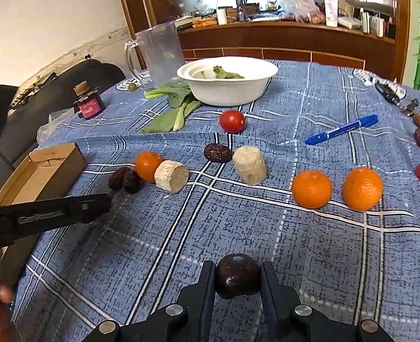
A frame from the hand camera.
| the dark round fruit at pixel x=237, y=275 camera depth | 9.9 centimeters |
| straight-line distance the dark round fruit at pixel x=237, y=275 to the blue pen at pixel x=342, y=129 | 22.5 centimeters |
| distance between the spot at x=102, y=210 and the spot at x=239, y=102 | 23.1 centimeters |
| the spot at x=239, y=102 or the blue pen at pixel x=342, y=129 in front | The blue pen at pixel x=342, y=129 |
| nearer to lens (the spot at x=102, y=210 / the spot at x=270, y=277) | The spot at x=270, y=277 |
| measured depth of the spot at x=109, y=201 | 19.4 centimeters |
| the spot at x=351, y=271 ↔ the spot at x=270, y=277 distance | 8.0 centimeters |
